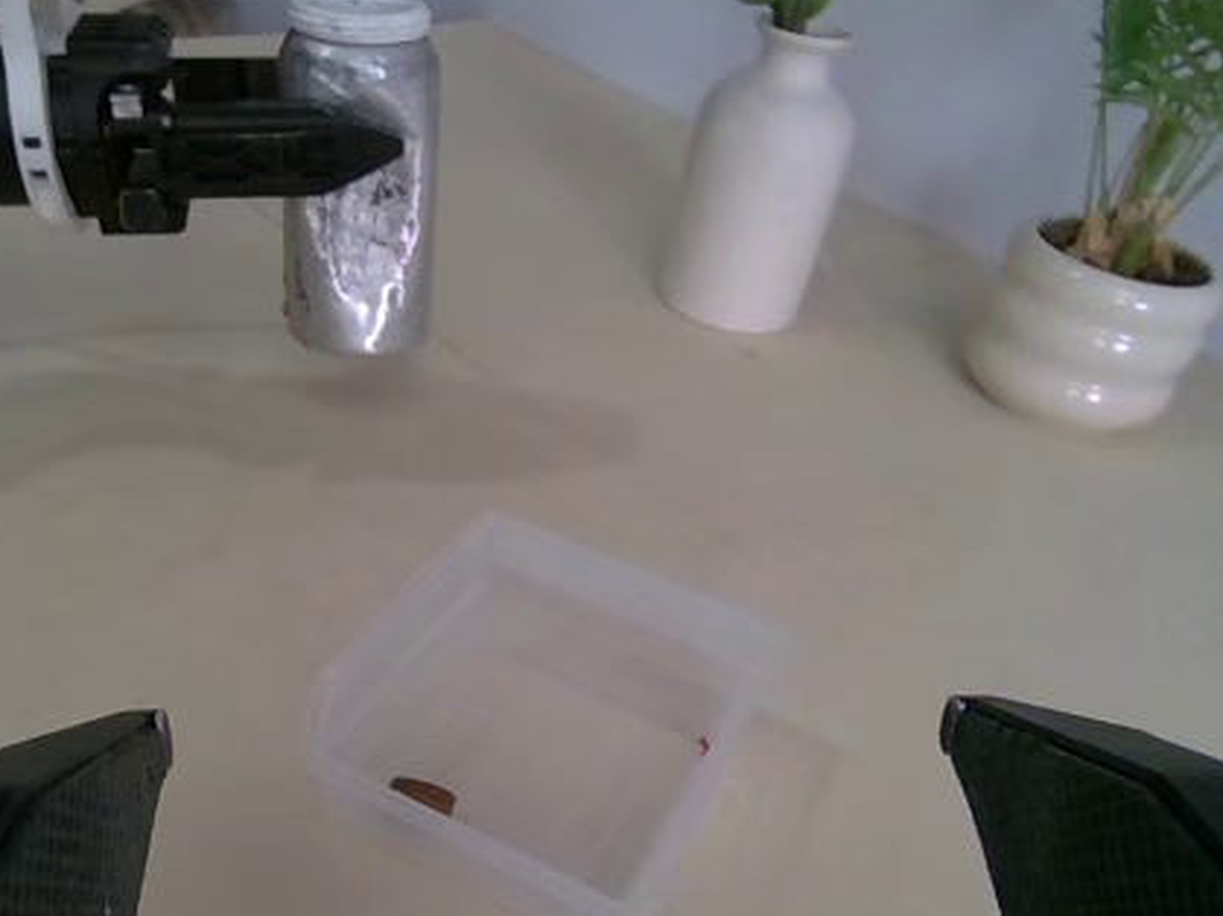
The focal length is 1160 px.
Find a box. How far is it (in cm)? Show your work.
Position in the image: (550, 713)
Edges: (385, 611), (715, 804)
Size in pixels = √((715 - 385)² + (804 - 611)²) = 382 px
Physical size ≈ 11.8 cm
Depth = focal length × physical size / size in pixels = 1160 × 11.8 / 382 = 35.8 cm
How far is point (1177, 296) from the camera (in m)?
0.520
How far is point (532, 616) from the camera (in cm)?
39.7
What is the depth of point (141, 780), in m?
0.095
